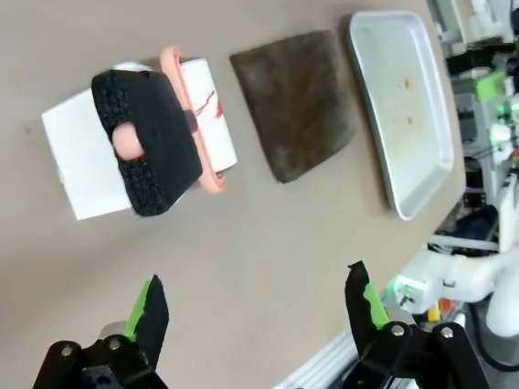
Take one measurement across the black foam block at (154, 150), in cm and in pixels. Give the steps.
Physical size ~ 7.7 cm
Edges: (125, 71), (174, 203)
Apparent size = sqrt((174 - 125)**2 + (203 - 71)**2) = 141 px
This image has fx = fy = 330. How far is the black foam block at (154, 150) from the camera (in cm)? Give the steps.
Distance = focal length * physical size / apparent size = 330 * 7.7 / 141 = 18.0 cm
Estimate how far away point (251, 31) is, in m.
0.384
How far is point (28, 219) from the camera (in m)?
0.264
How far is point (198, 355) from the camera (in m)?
0.350
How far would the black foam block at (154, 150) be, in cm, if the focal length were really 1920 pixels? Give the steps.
Distance = focal length * physical size / apparent size = 1920 * 7.7 / 141 = 104.9 cm
